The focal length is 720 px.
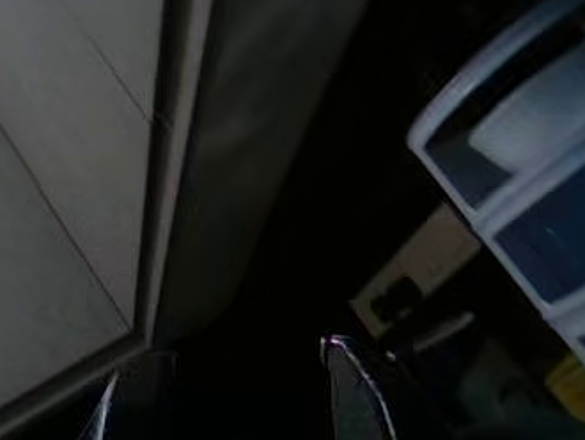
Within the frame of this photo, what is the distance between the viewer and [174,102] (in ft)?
2.477

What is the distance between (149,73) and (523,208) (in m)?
0.382

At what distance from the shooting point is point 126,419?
0.081 meters

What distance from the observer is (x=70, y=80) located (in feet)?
3.031

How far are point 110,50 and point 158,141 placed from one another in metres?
0.115

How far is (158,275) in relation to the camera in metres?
1.058

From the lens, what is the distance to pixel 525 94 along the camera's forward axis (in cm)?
65.4

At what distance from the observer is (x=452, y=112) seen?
0.697 m

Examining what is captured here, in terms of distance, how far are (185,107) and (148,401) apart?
683mm

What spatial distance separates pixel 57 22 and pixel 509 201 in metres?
0.565

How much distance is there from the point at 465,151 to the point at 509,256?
106 millimetres

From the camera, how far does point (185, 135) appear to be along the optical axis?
78.3cm

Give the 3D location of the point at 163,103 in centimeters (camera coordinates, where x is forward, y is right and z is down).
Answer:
(76.6, -13.9, -12.5)

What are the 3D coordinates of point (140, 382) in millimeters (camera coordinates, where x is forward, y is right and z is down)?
(90, -20, 21)

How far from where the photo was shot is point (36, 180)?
1345 mm

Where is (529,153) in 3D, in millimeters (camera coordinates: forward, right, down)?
(649, 199, -56)

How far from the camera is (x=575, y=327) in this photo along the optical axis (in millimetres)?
626
